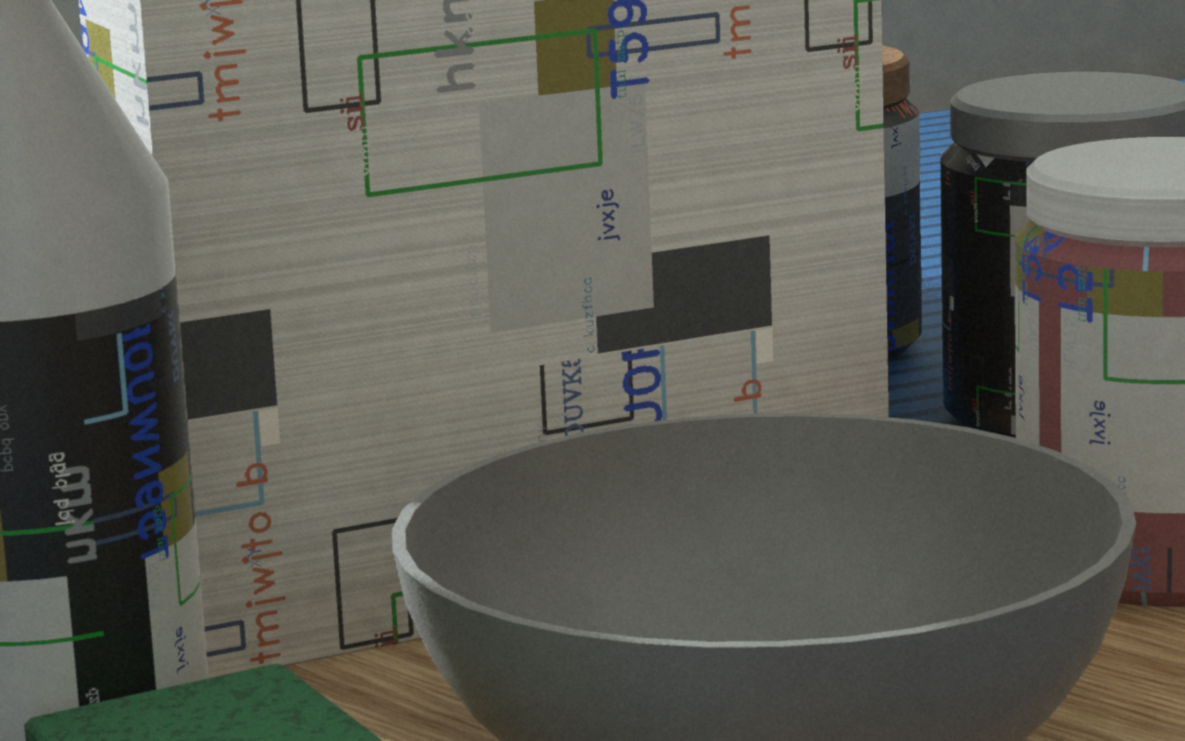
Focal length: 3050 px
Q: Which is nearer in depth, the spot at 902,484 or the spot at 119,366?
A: the spot at 119,366
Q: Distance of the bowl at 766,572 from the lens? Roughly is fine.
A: 77 cm
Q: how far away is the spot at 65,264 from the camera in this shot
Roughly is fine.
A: 65 cm
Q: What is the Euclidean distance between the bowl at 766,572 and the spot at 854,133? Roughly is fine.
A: 13 cm
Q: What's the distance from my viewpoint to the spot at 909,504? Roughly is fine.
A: 76 cm
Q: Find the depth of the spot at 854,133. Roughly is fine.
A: 83 cm
